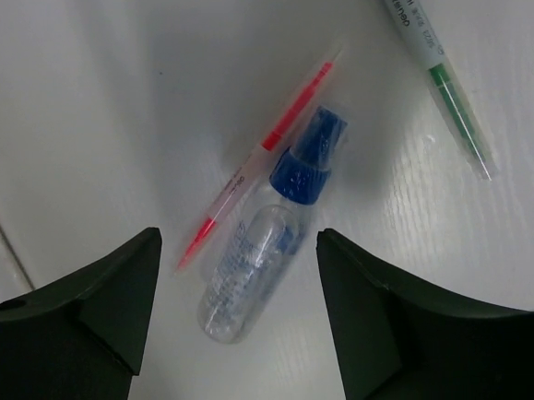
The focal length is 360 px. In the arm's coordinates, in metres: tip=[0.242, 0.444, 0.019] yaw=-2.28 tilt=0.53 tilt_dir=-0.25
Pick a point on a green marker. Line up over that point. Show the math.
Green marker: at (403, 5)
Spot straight below the gripper: (257, 198)
Gap right in the image ≈ 0.056 m
Gap up in the image ≈ 0.086 m
Image right, in the arm's axes = (cos(yaw), sin(yaw)) = (cos(-2.28), sin(-2.28)) = (-0.651, -0.759)
Image up, in the arm's axes = (-sin(yaw), cos(yaw)) = (0.759, -0.651)
Move = gap right × image right + gap up × image up = 0.056 × (-0.651, -0.759) + 0.086 × (0.759, -0.651) = (0.029, -0.098) m
New position = tip + move = (0.242, 0.444) + (0.029, -0.098) = (0.271, 0.346) m
Length of the move = √(0.029² + (-0.098)²) = 0.102 m
Already lined up (within 0.02 m)? 0.102 ≥ 0.02, so no
